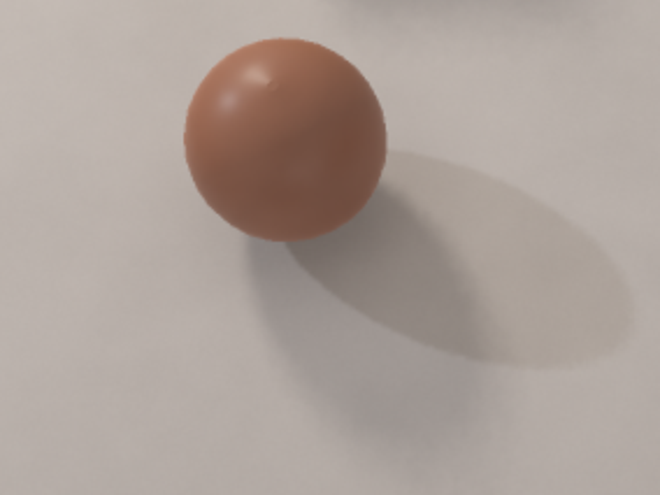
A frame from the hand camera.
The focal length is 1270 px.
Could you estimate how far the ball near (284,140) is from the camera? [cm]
roughly 25.1 centimeters
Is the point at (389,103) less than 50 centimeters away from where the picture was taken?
yes
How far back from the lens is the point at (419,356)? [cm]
roughly 27.1 centimeters
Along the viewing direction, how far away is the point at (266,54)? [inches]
roughly 10.2 inches
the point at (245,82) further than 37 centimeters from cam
no
